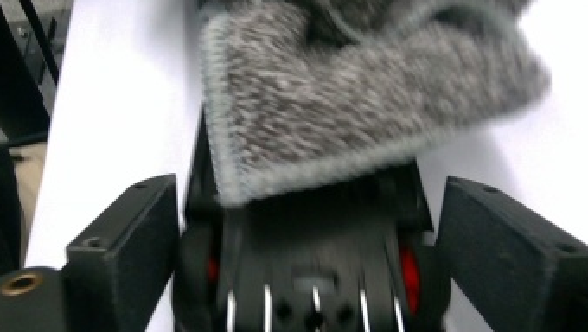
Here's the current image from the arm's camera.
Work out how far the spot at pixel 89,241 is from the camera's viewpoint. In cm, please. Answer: 5.9
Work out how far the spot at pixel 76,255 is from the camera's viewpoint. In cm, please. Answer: 5.7
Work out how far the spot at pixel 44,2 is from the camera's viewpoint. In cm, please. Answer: 128.1
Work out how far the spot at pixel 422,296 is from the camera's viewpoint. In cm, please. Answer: 8.1
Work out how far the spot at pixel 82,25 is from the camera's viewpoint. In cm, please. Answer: 19.4
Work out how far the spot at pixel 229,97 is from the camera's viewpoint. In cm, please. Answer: 9.0
